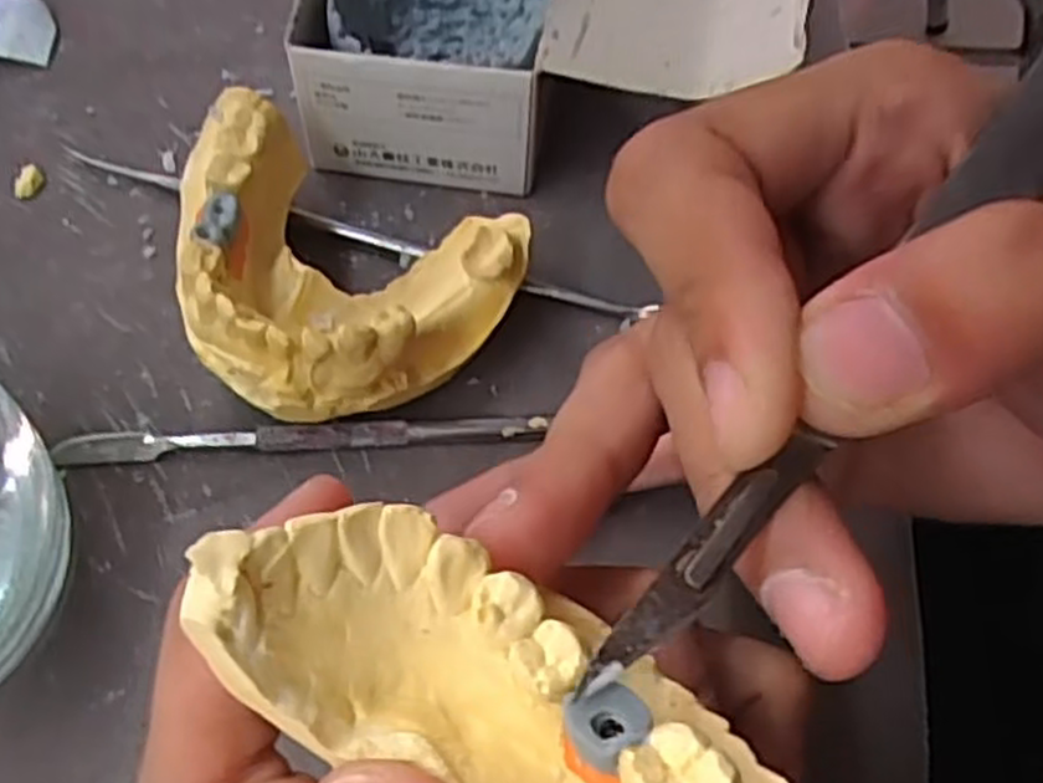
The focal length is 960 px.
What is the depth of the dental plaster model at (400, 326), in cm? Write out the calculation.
Opposite edges: (182, 173), (503, 320)
Physical size ~ 7.1 cm
Apparent size = sqrt((503 - 182)**2 + (320 - 173)**2) = 353 px
Depth = focal length * physical size / apparent size = 960 * 7.1 / 353 = 19.3 cm
